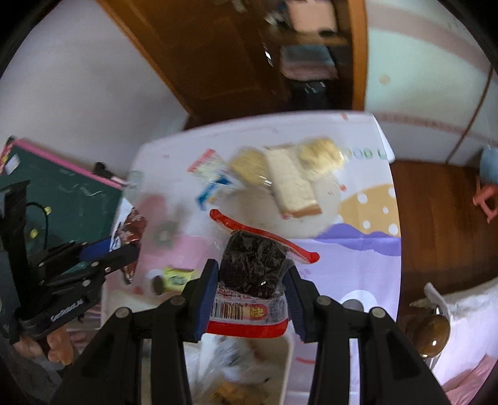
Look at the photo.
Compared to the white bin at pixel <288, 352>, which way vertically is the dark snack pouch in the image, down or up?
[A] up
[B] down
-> A
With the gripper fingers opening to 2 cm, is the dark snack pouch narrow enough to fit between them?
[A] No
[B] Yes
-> A
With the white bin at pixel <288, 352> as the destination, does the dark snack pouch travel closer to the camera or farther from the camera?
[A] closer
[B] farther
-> B
